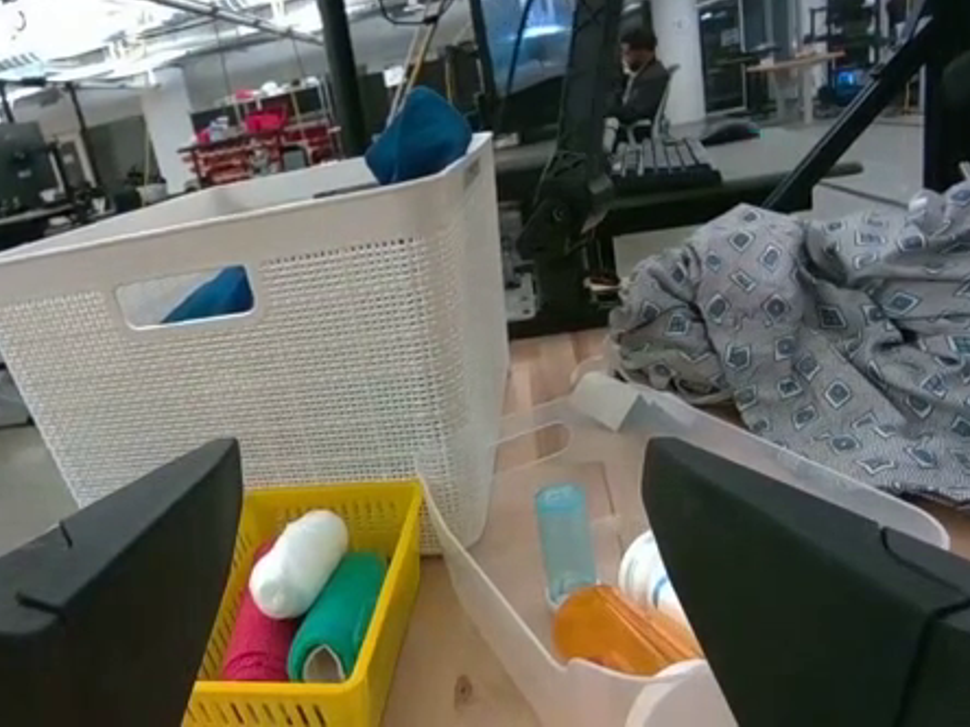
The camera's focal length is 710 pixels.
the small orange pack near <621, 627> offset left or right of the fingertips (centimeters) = 8.2 to the right
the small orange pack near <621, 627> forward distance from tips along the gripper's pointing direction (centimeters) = 12.2
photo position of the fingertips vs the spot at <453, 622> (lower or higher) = higher
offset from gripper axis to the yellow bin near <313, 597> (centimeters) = 4.3 to the left / 17.3 down
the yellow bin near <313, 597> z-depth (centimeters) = 33.5
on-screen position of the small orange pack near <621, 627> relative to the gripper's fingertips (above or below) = below
